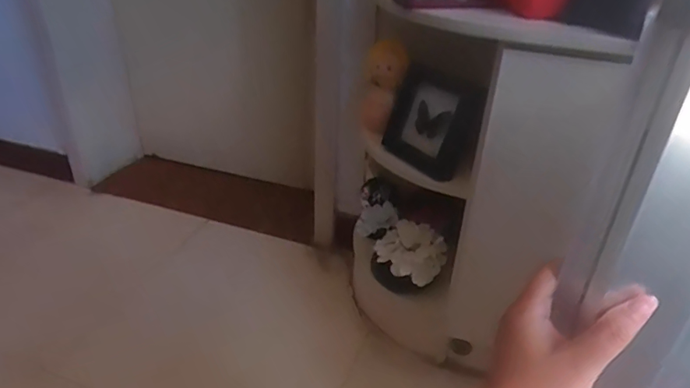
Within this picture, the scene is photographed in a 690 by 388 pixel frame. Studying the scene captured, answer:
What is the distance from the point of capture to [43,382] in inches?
54.88

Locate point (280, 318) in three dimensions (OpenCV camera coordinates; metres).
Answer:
(-0.193, 0.373, 1.507)

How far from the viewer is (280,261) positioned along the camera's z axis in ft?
4.635

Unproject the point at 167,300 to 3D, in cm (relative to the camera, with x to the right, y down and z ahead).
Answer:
(-51.6, 30.8, 145.4)

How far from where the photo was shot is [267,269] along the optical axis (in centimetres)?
143.3

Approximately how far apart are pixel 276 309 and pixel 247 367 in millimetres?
219

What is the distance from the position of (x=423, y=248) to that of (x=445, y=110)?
10.92 inches

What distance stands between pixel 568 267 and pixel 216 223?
125.4 centimetres

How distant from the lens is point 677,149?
0.802 ft

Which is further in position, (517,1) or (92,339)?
(92,339)

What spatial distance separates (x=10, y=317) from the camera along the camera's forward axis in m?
1.356

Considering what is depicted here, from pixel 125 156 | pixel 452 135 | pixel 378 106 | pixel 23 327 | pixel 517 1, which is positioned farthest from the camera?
pixel 125 156

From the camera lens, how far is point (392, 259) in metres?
1.007

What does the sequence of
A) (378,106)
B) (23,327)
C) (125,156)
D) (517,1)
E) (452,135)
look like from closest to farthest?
(517,1)
(452,135)
(378,106)
(23,327)
(125,156)

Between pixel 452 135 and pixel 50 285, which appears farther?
pixel 50 285

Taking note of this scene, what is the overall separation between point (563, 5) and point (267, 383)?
134.0 centimetres

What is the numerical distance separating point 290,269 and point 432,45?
787 millimetres

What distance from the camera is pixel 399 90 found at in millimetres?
987

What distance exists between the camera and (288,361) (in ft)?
5.121

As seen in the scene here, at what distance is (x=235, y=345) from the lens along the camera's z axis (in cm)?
152.3

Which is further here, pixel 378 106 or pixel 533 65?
pixel 378 106

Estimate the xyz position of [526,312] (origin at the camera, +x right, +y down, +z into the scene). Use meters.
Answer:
(0.117, 0.076, 0.323)

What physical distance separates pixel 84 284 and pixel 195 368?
1.340 feet
